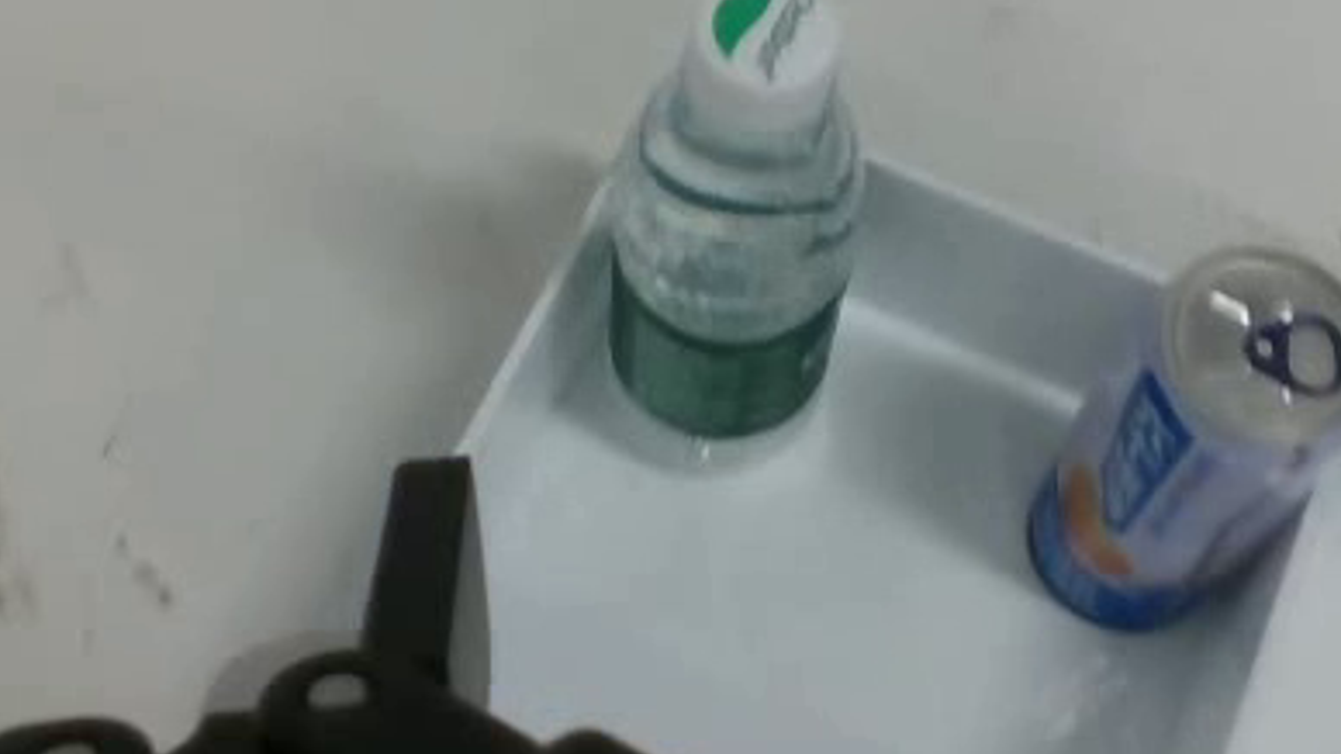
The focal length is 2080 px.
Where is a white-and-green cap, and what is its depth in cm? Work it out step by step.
Position in the image: (758, 70)
Edge pixels: (686, 55), (841, 55)
Apparent size = 841 - 686 = 155 px
Actual size ≈ 3.2 cm
Distance = focal length × actual size / apparent size = 2080 × 3.2 / 155 = 42.9 cm
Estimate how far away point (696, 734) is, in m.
0.551
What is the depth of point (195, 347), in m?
0.602
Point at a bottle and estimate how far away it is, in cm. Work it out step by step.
Position in the image: (734, 198)
Edge pixels: (613, 189), (852, 227)
Apparent size = √((852 - 613)² + (227 - 189)²) = 242 px
Actual size ≈ 5.6 cm
Distance = focal length × actual size / apparent size = 2080 × 5.6 / 242 = 48.1 cm
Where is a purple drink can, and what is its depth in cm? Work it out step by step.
Position in the image: (1197, 447)
Edge pixels: (1111, 374), (1297, 512)
Apparent size = √((1297 - 1111)² + (512 - 374)²) = 232 px
Actual size ≈ 5.4 cm
Distance = focal length × actual size / apparent size = 2080 × 5.4 / 232 = 48.4 cm
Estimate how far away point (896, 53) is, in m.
0.658
